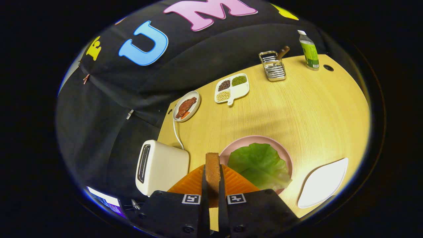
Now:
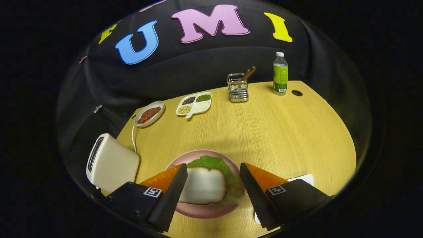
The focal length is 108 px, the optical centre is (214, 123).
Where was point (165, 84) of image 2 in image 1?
[193, 73]
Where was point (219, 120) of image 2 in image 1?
[263, 103]
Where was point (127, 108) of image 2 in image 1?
[159, 104]
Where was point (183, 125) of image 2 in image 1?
[226, 112]
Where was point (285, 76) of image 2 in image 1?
[315, 53]
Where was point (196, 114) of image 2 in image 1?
[237, 99]
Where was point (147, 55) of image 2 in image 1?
[162, 51]
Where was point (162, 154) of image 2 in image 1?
[212, 145]
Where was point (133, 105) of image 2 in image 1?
[165, 100]
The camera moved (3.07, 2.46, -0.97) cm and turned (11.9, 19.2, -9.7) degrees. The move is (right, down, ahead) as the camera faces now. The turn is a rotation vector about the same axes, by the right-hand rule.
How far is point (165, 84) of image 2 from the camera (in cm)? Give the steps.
In image 1: (193, 73)
Lens distortion: too large to triangulate
Depth by eye ≈ 57.9 cm
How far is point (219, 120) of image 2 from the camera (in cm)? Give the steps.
In image 1: (263, 103)
Lens distortion: too large to triangulate
Depth by eye ≈ 36.6 cm
